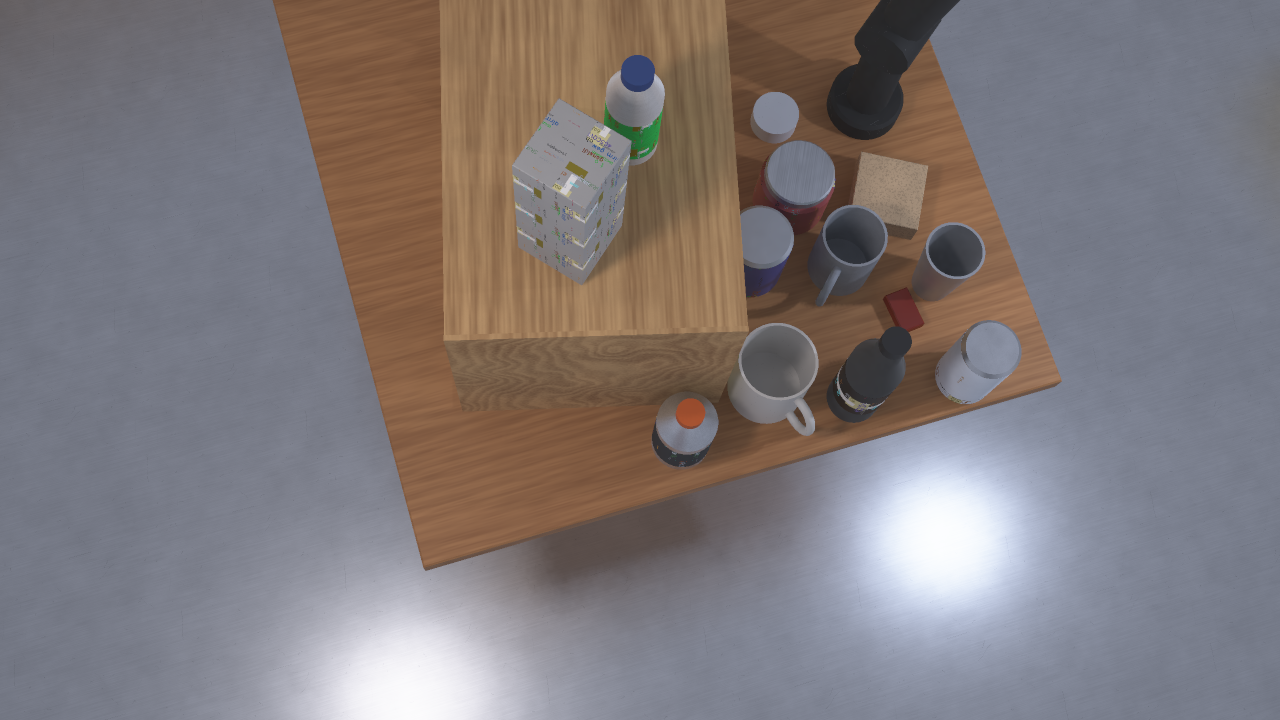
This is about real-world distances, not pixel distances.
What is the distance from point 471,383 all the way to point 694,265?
28.4cm

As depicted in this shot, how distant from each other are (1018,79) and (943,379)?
1025 millimetres

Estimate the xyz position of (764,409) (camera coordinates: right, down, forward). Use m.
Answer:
(0.136, 0.054, 1.611)

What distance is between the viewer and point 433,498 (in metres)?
1.629

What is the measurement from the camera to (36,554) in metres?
2.207

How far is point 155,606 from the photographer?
2196 mm

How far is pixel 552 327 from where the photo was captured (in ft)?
4.570

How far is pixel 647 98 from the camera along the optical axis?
132.5 cm

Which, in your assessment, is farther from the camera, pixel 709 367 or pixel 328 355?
pixel 328 355

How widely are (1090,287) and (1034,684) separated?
0.652 meters

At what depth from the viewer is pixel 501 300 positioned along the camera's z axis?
139.7cm

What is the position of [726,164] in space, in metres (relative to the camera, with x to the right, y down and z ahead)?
(0.085, -0.192, 1.447)

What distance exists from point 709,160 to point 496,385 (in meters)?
0.330

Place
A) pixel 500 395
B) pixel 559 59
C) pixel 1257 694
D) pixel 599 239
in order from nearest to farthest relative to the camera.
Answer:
pixel 599 239
pixel 559 59
pixel 500 395
pixel 1257 694

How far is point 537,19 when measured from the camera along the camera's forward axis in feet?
4.851

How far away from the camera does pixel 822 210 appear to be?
168.7 cm

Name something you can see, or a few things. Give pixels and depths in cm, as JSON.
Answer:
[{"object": "bottle", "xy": [684, 430], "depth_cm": 154.2}, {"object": "cup", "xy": [950, 257], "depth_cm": 169.8}]

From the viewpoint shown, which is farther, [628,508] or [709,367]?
[628,508]
